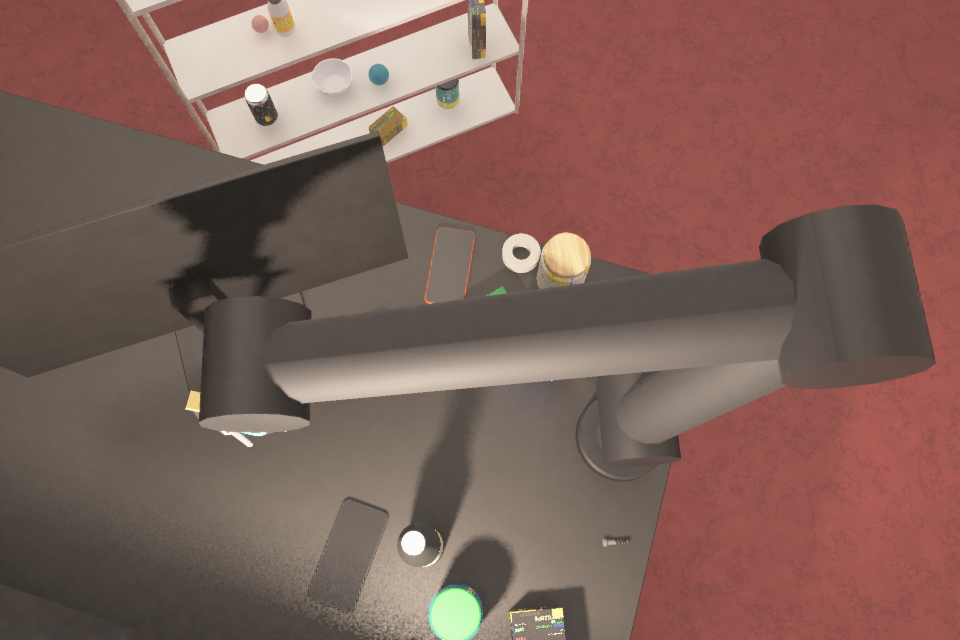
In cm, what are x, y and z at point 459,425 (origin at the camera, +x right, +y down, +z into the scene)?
(-3.4, 17.3, 129.1)

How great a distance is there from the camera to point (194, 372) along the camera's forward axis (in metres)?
1.307

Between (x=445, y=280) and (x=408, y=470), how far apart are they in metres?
0.327

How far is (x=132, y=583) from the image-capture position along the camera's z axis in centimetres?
121.8

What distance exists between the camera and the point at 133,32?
261.4 cm

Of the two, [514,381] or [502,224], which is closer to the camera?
[514,381]

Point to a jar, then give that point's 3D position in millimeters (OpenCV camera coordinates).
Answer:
(563, 261), at (132, -92, 1245)

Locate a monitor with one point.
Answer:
(195, 256)

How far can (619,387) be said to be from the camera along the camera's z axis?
1104mm

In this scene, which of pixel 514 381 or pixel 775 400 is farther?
pixel 775 400

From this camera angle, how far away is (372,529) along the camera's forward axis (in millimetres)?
1234

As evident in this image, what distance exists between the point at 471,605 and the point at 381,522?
21.7 cm

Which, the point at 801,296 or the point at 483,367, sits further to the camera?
the point at 483,367

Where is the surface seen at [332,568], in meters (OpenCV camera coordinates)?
(-0.228, 0.384, 1.217)

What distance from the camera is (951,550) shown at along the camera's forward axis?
2.127 metres

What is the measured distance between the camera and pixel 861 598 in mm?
2091

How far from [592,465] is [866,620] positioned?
4.302ft

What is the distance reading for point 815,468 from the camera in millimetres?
2192

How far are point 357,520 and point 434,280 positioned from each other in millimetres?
417
